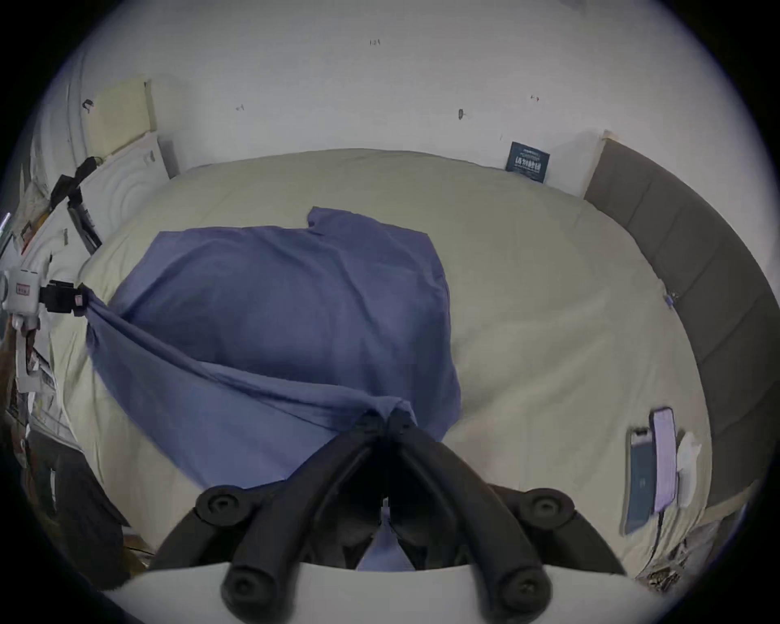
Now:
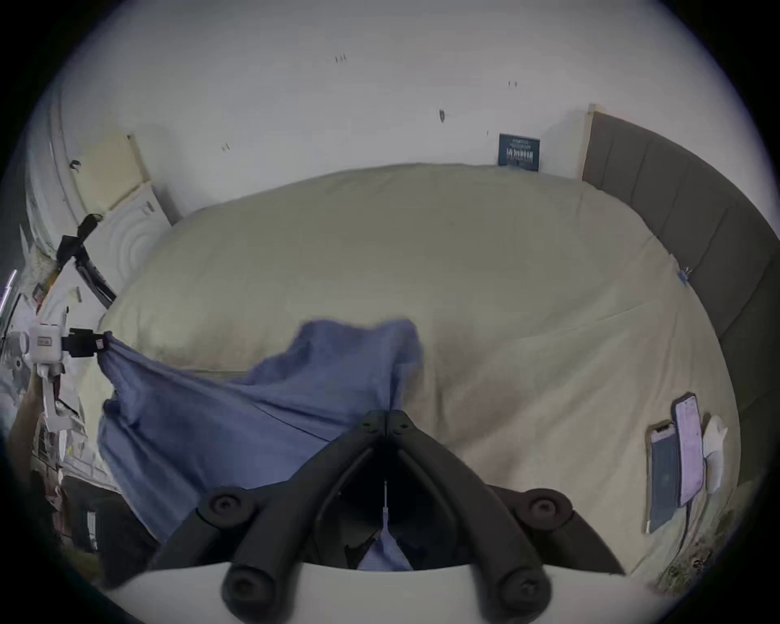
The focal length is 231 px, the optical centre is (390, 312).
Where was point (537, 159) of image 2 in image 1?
[543, 172]
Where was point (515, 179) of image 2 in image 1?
[521, 186]
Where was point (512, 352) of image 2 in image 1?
[508, 335]
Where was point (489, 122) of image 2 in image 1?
[504, 129]
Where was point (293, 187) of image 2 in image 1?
[300, 156]
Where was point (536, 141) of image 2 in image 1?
[546, 155]
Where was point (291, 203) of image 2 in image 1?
[297, 171]
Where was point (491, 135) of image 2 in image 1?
[504, 141]
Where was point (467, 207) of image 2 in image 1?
[474, 201]
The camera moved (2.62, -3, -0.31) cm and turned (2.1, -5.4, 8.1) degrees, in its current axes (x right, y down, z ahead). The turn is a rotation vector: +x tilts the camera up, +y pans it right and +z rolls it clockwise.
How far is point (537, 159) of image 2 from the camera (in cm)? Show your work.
Same point in image 1: (543, 172)
Lens distortion: too large to triangulate
Estimated depth ≈ 66.9 cm
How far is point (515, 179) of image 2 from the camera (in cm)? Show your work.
Same point in image 1: (521, 186)
Lens distortion: too large to triangulate
Estimated depth ≈ 57.2 cm
